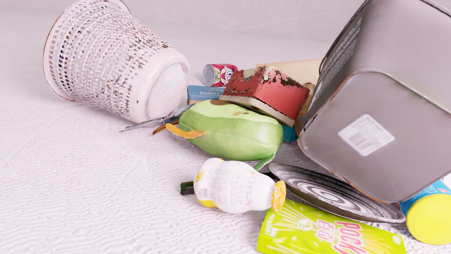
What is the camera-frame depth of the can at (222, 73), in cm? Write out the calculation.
Edge pixels: (203, 69), (237, 69)
Physical size across the line of sight: about 10.2 cm
Size in pixels = 237 - 203 = 34 px
Focal length: about 320 px
Depth = focal length * physical size / size in pixels = 320 * 10.2 / 34 = 96.0 cm
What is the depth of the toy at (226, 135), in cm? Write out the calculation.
Edge pixels: (166, 123), (271, 160)
Physical size across the line of sight: about 18.3 cm
Size in pixels = sqrt((271 - 166)^2 + (160 - 123)^2) = 111 px
Depth = focal length * physical size / size in pixels = 320 * 18.3 / 111 = 52.8 cm
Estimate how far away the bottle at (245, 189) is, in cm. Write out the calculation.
Edge pixels: (195, 176), (285, 200)
Physical size across the line of sight: about 11.2 cm
Size in pixels = sqrt((285 - 195)^2 + (200 - 176)^2) = 93 px
Depth = focal length * physical size / size in pixels = 320 * 11.2 / 93 = 38.5 cm
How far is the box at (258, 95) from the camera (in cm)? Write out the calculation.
Edge pixels: (230, 76), (302, 105)
Physical size across the line of sight: about 13.2 cm
Size in pixels = sqrt((302 - 230)^2 + (105 - 76)^2) = 78 px
Depth = focal length * physical size / size in pixels = 320 * 13.2 / 78 = 54.2 cm
